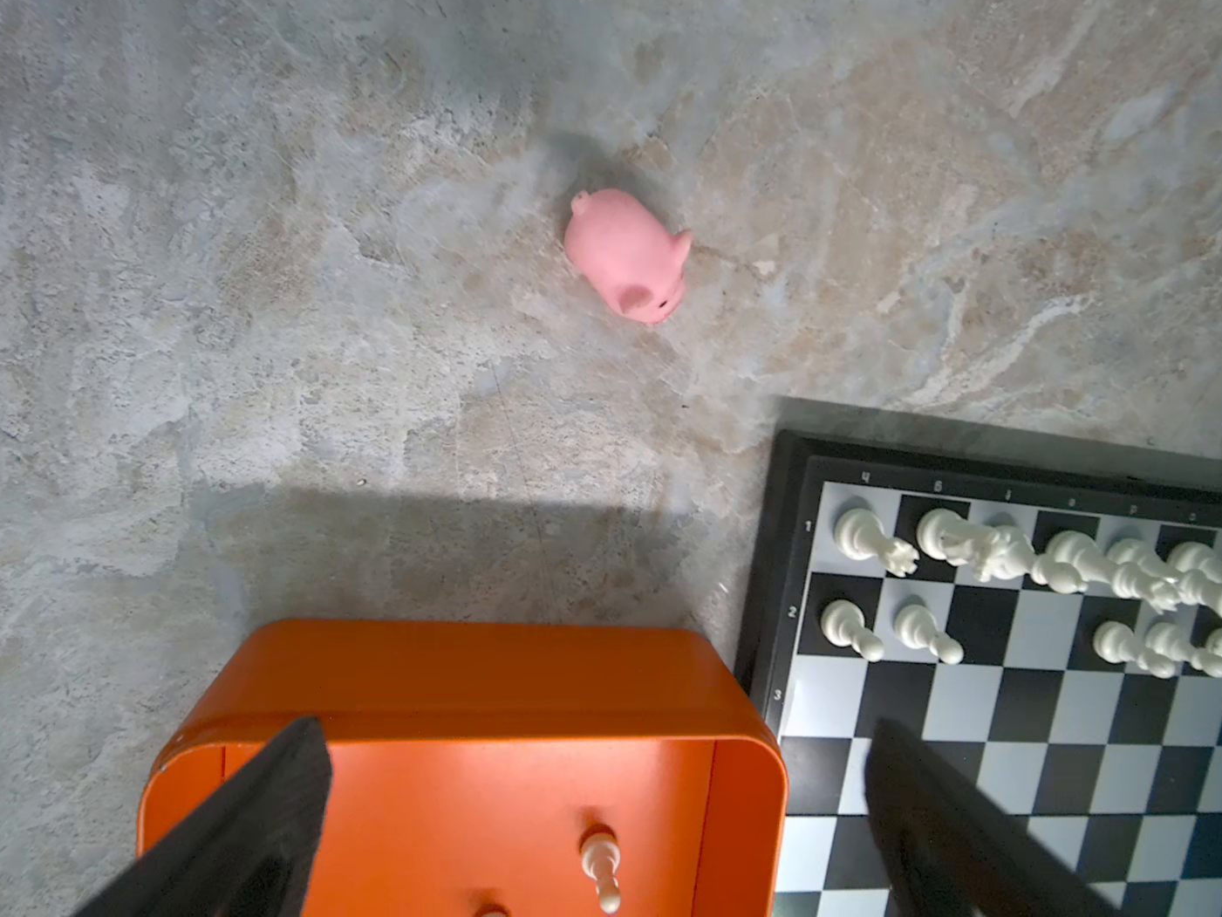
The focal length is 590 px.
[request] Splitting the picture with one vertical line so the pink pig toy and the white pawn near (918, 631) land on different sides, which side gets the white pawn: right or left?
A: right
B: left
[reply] A: right
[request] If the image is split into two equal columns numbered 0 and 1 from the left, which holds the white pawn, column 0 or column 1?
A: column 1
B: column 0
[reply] A: column 1
